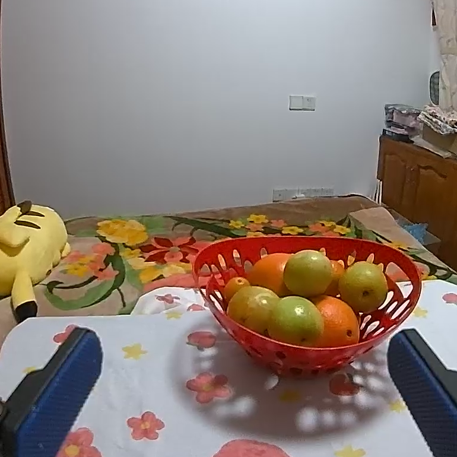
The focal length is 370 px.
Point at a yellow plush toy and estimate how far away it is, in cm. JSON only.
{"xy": [23, 243], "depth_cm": 88.8}
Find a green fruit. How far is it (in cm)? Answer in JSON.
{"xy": [307, 275], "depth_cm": 36.4}
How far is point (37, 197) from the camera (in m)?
2.060
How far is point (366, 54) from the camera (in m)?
2.140
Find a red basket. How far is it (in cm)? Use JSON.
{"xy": [224, 259], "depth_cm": 45.4}
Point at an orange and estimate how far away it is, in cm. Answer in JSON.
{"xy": [339, 318], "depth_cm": 34.1}
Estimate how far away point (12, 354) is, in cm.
36.3
